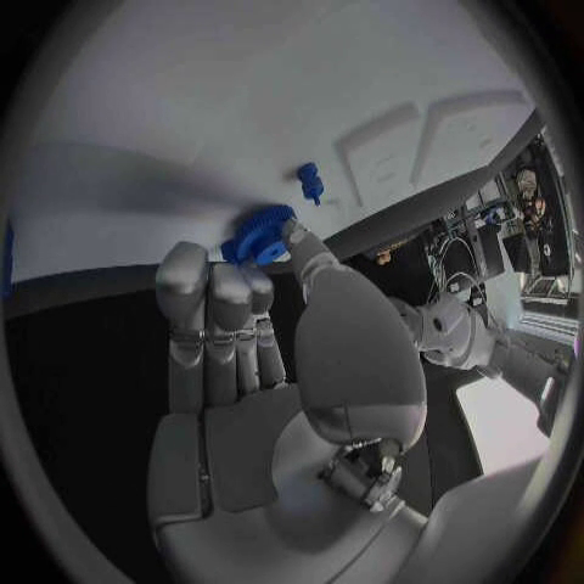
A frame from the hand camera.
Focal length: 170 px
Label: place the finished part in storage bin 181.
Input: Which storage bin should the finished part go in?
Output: The finished part should go in storage bin 181.
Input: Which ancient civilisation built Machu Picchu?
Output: The Inca
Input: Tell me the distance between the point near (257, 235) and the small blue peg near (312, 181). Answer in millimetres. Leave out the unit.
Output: 58
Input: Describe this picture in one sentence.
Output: A grey robot hand holds a blue toothed part at the edge of a white surface, with another small blue part nearby and some equipment in the background.
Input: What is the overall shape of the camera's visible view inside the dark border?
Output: Roughly circular
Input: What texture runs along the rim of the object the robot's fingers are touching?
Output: A row of ridged teeth
